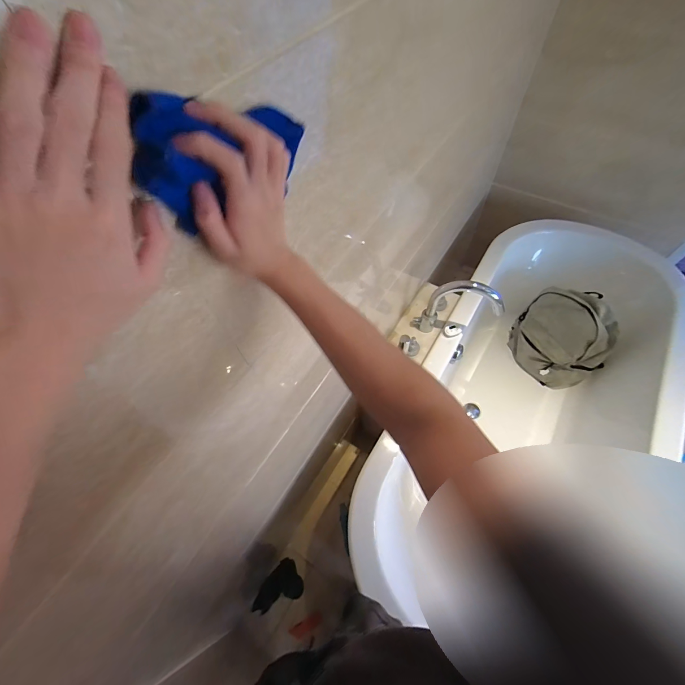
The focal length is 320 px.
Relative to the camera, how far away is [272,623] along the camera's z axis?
42.59 inches

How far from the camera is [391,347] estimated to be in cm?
35.2

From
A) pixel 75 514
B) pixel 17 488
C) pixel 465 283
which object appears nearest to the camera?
pixel 17 488

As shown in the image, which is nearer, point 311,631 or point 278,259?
point 278,259

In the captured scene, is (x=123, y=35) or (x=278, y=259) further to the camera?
(x=278, y=259)

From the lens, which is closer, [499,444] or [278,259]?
[278,259]

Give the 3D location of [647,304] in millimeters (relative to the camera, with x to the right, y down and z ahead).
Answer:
(1012, -126, 1062)

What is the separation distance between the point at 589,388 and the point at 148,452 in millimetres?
1571

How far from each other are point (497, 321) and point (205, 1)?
148.1 cm

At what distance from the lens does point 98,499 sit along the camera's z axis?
321 mm

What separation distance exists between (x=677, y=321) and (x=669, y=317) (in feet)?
0.08

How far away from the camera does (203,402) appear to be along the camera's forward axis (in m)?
0.40

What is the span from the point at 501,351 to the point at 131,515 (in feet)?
4.73

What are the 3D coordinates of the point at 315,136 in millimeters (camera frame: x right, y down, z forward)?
(-30, -228, 355)

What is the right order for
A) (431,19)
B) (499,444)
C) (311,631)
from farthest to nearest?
(499,444), (311,631), (431,19)

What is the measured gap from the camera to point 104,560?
14.22 inches

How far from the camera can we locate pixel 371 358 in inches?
13.32

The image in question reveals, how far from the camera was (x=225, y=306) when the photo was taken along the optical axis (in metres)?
0.36

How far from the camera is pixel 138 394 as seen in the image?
12.22 inches

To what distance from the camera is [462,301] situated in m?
1.16

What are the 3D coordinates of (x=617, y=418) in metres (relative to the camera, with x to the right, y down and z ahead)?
(1.079, 0.298, 1.259)

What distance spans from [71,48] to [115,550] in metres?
0.46

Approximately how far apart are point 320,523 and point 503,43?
1.87m
